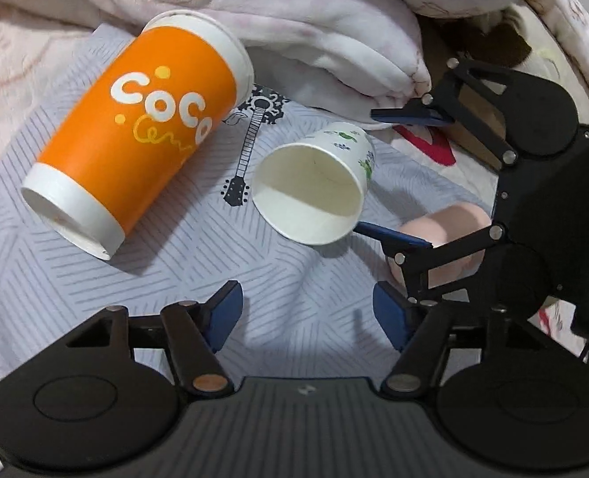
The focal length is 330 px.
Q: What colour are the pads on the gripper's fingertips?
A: The pads on the gripper's fingertips are dark blue.
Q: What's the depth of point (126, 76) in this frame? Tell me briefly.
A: 133 millimeters, roughly.
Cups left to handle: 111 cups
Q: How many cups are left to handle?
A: There are 111 cups left to handle.
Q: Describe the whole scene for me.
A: A black gripper is at the bottom of the view, above a pale grey-blue patterned cloth with paper cups lying on it. Another black gripper reaches in from the right, with its fingers around a white cup with a green pattern. An orange and white cup lies at the upper left, and rumpled fabric is bunched up along the top.
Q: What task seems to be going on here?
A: Robot grippers seem to be picking up or handling paper cups on a cloth.
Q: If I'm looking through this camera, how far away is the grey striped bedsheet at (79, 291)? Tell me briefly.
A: Close to 148 millimeters.
